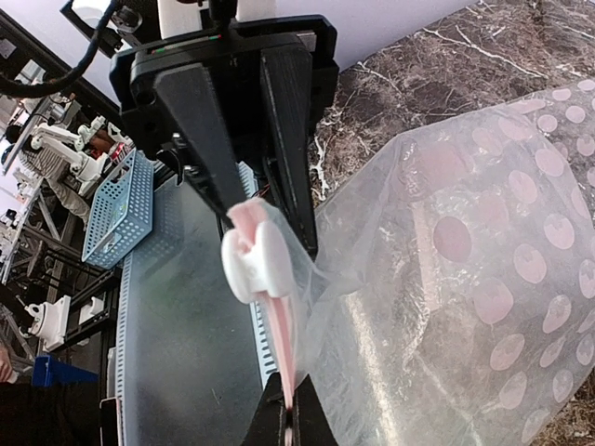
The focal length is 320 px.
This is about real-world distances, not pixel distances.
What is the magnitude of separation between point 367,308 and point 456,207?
15.0 centimetres

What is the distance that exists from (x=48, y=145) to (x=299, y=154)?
4.269 feet

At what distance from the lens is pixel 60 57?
475mm

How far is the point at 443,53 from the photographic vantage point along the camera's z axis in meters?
0.466

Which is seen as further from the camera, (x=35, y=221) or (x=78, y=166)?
(x=35, y=221)

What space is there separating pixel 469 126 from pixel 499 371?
0.990 feet

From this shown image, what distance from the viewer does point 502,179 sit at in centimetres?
29.9

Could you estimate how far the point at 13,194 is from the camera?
2.568 m

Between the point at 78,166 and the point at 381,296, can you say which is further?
the point at 78,166

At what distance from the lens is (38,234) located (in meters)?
2.327

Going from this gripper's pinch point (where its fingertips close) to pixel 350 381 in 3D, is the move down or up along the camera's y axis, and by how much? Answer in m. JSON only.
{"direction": "down", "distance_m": 0.113}

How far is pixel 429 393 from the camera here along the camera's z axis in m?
0.244

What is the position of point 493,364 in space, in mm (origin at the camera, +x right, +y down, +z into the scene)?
(181, 125, 223)

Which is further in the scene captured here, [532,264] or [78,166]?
[78,166]

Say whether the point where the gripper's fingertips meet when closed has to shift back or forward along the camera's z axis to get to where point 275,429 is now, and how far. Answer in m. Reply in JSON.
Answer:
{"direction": "back", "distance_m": 0.031}

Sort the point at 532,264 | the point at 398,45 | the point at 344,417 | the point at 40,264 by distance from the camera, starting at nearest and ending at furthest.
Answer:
the point at 532,264, the point at 344,417, the point at 398,45, the point at 40,264

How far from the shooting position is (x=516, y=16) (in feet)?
1.341

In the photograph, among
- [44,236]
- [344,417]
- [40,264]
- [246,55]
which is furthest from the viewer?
[44,236]

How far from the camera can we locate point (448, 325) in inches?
10.46

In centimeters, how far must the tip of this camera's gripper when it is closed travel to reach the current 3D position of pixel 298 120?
9.1

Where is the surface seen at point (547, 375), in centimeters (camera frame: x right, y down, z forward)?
(22.5, 13.3, 19.1)

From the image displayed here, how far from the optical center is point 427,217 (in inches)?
13.44

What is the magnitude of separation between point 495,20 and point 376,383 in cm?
64.4

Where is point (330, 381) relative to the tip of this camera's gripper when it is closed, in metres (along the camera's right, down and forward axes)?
(0.045, 0.120, 0.223)

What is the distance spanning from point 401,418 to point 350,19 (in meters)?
0.657

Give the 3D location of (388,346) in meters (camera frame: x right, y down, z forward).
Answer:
(0.101, 0.124, 0.296)

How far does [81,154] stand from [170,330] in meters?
0.968
